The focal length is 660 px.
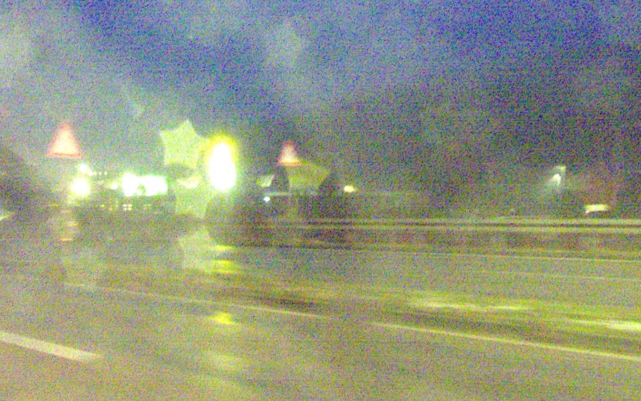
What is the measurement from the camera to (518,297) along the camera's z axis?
9.18m

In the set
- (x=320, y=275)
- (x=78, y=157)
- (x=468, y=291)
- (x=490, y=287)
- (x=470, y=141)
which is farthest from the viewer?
(x=470, y=141)

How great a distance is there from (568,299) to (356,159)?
57110 mm

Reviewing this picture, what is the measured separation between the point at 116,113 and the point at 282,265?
178 inches

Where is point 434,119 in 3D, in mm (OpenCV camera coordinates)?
(5554, -3959, 34106)

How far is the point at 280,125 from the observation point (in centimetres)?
1977

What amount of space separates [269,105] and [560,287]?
37.5 ft

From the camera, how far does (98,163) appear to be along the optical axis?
43.2 feet

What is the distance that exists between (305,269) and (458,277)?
292 cm

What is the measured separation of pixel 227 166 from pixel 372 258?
200 feet

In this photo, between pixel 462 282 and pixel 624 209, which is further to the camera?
pixel 624 209

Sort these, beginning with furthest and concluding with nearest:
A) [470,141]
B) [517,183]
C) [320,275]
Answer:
[470,141] → [517,183] → [320,275]

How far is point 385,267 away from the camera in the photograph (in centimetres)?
1319

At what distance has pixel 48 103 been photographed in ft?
41.1

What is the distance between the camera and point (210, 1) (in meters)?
2.21

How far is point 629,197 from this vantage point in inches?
754

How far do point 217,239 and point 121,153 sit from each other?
8.66 meters

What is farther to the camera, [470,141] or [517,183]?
[470,141]

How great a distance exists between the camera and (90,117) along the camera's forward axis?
42.6ft

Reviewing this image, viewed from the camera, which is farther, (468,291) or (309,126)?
(309,126)

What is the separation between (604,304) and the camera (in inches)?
344

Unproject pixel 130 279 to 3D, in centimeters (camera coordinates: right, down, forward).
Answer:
(-308, 124, 1049)

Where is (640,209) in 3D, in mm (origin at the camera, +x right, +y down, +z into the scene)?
(8498, 206, 19179)
